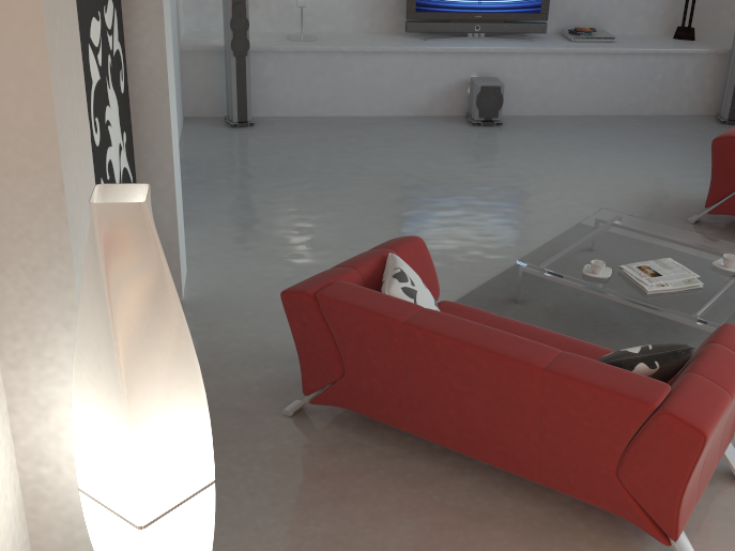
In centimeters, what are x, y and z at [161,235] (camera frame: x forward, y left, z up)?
(520, 113, 22)

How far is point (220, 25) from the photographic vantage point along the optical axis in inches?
352

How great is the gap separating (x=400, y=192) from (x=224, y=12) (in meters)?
2.45

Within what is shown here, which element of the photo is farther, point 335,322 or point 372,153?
point 372,153

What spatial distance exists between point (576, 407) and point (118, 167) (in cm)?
236

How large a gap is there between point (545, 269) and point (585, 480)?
185cm

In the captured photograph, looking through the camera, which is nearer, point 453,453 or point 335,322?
point 335,322

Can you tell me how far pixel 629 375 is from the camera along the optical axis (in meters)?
3.35

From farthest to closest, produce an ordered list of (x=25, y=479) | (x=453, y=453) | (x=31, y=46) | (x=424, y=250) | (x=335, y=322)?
1. (x=424, y=250)
2. (x=453, y=453)
3. (x=335, y=322)
4. (x=25, y=479)
5. (x=31, y=46)

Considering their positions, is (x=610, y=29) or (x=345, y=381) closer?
(x=345, y=381)

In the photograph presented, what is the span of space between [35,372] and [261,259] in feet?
11.8

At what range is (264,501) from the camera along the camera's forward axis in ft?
12.5

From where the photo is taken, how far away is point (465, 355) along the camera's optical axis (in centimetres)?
354

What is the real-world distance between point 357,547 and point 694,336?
2488 millimetres

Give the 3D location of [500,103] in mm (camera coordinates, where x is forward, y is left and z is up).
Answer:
(8597, -1203, 1560)

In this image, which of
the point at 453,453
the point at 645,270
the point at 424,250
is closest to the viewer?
the point at 453,453

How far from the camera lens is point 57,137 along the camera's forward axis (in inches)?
82.2

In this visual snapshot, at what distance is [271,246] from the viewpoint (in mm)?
6091

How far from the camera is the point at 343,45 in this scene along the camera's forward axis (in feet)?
28.1

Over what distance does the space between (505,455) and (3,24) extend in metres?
2.49

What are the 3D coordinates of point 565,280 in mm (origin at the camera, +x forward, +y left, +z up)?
(5196, -1088, -30)

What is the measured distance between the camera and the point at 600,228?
18.9 feet

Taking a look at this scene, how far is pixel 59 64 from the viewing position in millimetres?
2125
